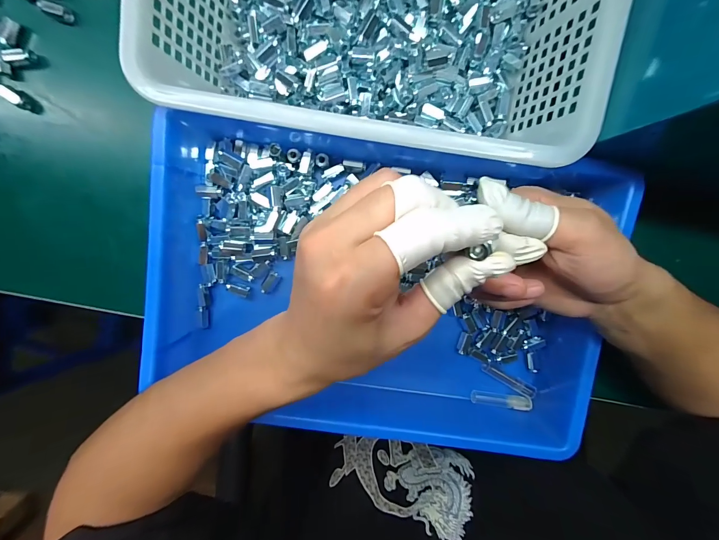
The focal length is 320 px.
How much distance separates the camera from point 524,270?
21.2cm

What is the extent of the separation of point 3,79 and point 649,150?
0.71 metres

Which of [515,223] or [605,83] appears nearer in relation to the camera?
[515,223]

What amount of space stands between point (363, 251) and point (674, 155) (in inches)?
19.55

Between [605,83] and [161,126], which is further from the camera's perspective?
[161,126]

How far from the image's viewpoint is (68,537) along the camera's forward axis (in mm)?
193

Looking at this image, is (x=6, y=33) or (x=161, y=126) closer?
(x=161, y=126)

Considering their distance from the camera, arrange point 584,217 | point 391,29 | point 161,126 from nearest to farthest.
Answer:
1. point 584,217
2. point 161,126
3. point 391,29

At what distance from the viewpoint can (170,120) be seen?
23.6 cm

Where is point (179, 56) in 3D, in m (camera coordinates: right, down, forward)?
(-0.134, -0.159, 0.236)

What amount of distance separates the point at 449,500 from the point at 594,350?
168mm

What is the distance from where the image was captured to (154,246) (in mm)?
244

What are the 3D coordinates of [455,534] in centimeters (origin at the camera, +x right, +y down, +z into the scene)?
(7.0, 19.3, 23.2)

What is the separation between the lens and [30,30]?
27.9cm

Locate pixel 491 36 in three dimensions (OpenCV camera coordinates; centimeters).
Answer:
(11.0, -19.4, 26.4)

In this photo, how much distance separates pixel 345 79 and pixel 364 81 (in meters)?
0.02

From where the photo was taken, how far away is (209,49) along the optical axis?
0.862ft

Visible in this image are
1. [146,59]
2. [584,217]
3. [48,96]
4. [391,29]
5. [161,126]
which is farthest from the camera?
[48,96]

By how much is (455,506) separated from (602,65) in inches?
13.03

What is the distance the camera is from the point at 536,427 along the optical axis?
1.003ft

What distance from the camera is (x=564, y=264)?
0.17m

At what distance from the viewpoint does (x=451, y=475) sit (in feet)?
0.90

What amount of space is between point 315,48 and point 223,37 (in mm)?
87
